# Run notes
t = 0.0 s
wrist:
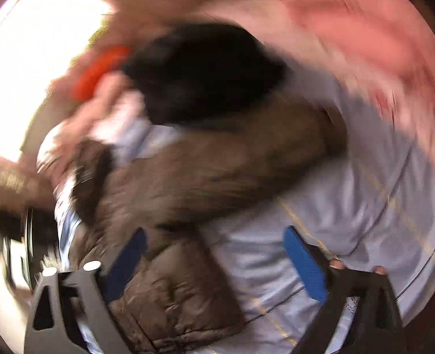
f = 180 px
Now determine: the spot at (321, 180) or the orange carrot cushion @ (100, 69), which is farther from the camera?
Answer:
the orange carrot cushion @ (100, 69)
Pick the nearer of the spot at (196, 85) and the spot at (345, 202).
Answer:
the spot at (345, 202)
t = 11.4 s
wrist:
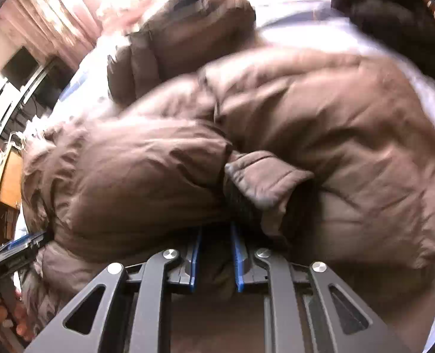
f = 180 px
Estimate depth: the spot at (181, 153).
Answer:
approximately 86 mm
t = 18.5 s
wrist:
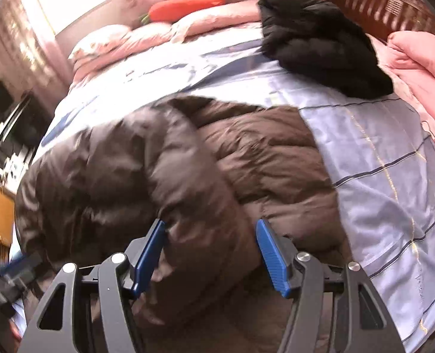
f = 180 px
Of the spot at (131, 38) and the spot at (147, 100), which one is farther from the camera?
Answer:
the spot at (131, 38)
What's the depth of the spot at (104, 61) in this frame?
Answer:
approximately 735 mm
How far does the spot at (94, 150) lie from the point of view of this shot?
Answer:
approximately 157 mm
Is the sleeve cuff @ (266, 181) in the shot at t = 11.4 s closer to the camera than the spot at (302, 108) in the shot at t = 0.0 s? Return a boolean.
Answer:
true
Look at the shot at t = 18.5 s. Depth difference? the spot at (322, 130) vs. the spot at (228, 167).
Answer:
approximately 105 mm
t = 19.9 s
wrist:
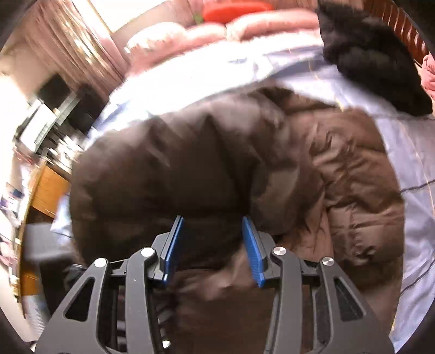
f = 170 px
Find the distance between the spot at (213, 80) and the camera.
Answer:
approximately 458 mm
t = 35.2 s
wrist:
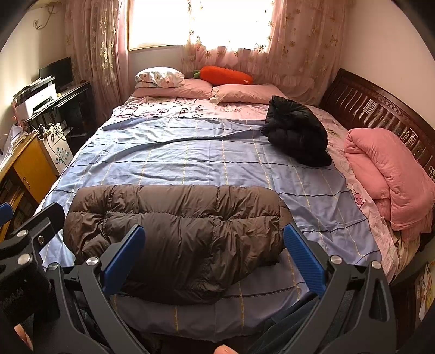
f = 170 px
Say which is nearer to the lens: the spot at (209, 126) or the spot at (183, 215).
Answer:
the spot at (183, 215)
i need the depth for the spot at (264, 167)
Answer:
approximately 668 mm
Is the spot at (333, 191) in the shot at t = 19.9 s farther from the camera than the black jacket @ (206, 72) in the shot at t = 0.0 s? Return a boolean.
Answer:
false
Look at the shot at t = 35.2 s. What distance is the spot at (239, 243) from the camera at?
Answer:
approximately 323 mm
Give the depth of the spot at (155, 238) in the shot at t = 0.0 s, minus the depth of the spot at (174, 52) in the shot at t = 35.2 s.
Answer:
-924 mm
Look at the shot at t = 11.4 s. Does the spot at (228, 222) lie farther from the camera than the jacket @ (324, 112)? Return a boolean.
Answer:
true
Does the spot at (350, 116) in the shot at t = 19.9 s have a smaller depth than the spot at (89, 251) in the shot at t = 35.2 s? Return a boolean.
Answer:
true
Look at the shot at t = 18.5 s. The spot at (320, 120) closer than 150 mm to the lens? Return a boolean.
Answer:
false
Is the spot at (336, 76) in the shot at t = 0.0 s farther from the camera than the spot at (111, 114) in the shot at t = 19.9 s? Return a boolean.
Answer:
false
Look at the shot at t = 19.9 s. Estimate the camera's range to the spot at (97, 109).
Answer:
approximately 1268 mm
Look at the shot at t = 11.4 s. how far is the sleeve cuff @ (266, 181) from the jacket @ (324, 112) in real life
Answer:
approximately 46 mm
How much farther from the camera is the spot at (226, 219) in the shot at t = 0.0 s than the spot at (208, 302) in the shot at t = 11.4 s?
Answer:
212 mm
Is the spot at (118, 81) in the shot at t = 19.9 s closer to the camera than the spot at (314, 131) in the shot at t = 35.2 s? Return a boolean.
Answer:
false
